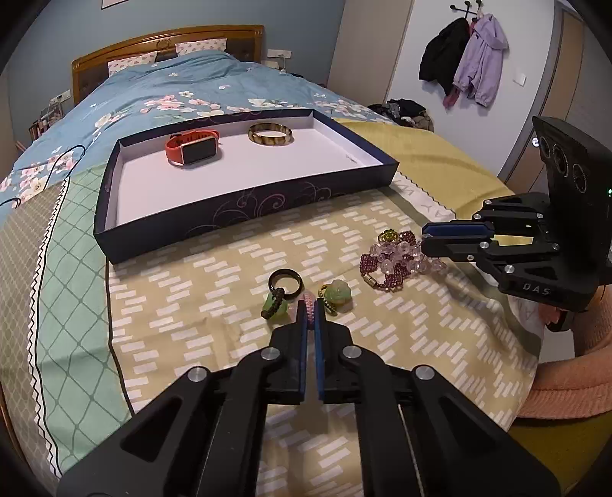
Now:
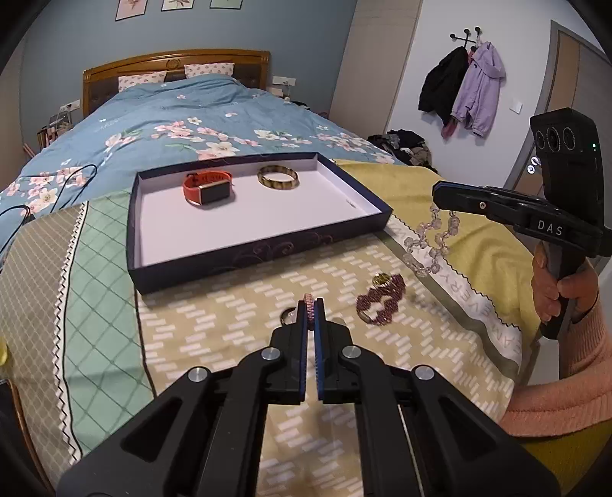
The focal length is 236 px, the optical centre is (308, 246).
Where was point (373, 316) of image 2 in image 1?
[381, 280]
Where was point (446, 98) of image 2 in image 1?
[447, 67]
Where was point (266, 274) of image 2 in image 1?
[253, 232]
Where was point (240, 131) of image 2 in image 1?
[234, 100]
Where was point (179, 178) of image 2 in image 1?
[163, 142]
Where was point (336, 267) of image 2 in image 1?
[336, 224]
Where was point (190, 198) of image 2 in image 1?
[173, 159]
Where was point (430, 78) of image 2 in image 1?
[430, 48]
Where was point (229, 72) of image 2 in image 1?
[222, 47]
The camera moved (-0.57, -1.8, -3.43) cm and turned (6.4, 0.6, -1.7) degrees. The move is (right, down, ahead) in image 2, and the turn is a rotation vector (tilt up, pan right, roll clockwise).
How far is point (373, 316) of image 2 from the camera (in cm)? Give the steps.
Same point in image 1: (381, 280)
Lens distortion: small
Corrected for the turn = (381, 280) rotated by (-6.4, -0.6, 1.7) degrees = (379, 309)
Parallax in y = 309 − 316 = -7 px, too small to triangulate
Depth ≈ 20.1 cm
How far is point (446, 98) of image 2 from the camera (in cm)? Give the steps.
Same point in image 1: (447, 67)
Lens distortion: too large to triangulate
Depth ≈ 118.8 cm
